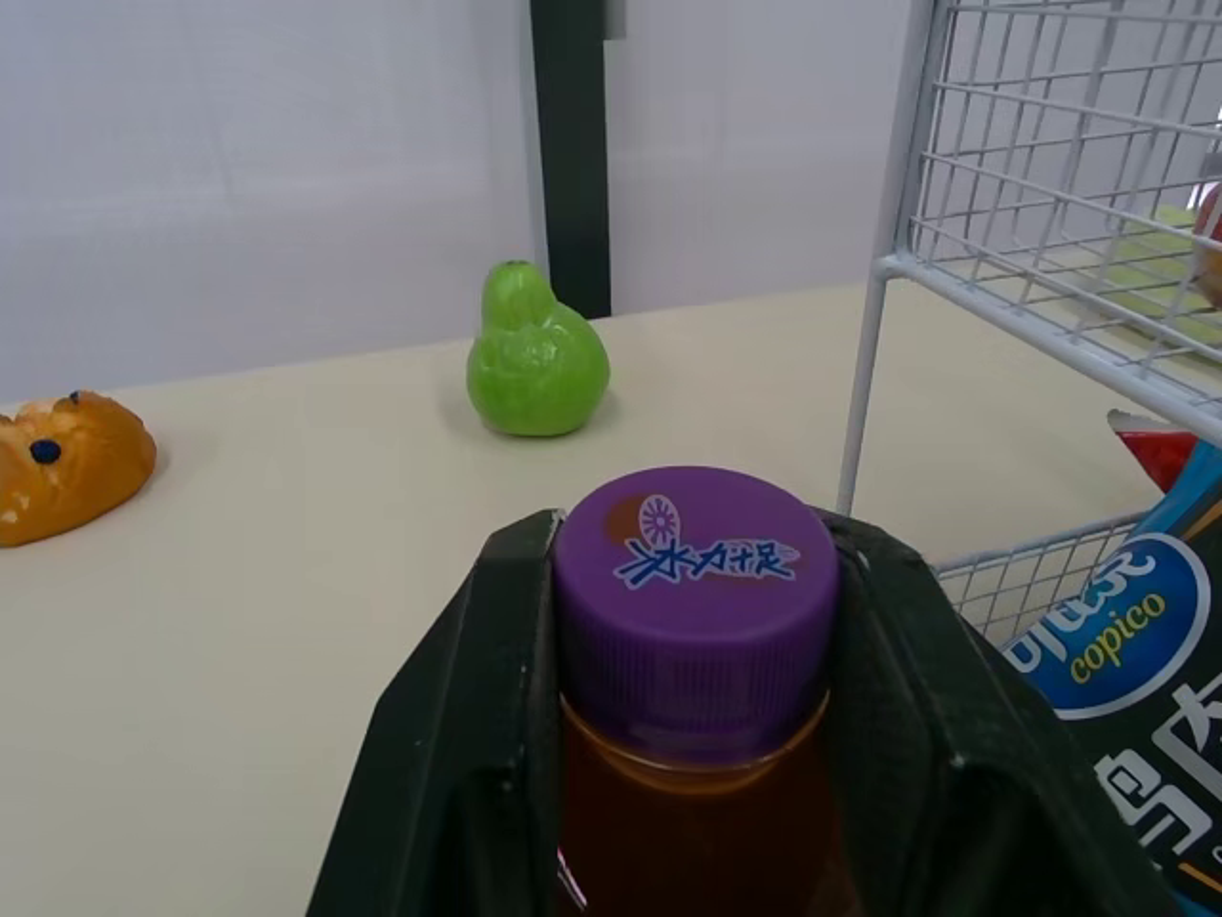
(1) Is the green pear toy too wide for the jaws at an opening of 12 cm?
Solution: No.
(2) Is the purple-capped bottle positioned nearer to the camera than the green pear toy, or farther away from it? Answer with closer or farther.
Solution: Closer.
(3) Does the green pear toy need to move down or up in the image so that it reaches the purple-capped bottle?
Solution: Down.
